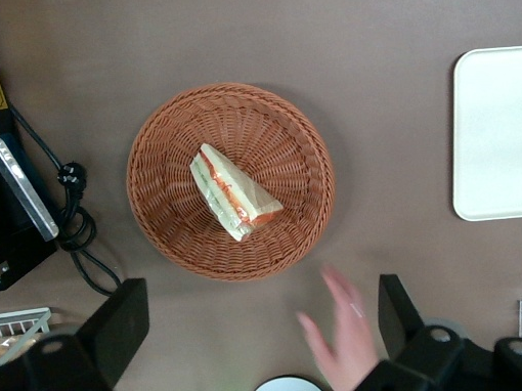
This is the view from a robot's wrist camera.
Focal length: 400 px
> Does the basket measure less than 500 millimetres from side to side? (yes/no)
yes
